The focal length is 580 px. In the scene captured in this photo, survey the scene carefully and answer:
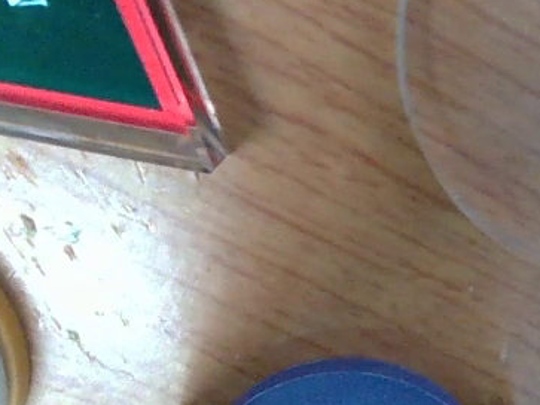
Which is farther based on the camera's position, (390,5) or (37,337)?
(37,337)

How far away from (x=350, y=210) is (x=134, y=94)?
0.106 ft

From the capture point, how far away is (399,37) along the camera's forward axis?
0.243ft

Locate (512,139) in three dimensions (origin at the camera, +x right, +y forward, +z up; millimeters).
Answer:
(32, 75, 8)

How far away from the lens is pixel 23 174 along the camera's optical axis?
87 mm

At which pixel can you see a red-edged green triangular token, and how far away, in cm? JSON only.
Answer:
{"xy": [26, 5], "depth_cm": 7.6}

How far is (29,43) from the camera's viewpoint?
7.7 cm

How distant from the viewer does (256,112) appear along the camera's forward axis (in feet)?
0.261

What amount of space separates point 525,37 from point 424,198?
0.024 meters

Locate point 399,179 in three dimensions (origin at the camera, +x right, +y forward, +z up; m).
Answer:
(0.018, 0.080, 0.003)

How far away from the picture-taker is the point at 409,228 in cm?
8.1

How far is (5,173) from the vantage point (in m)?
0.087

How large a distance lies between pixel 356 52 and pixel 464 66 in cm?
1.4

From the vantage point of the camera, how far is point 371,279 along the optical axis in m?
0.084

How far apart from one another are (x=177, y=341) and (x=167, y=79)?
0.130 ft

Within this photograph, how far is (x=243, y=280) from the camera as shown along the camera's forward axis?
0.087m
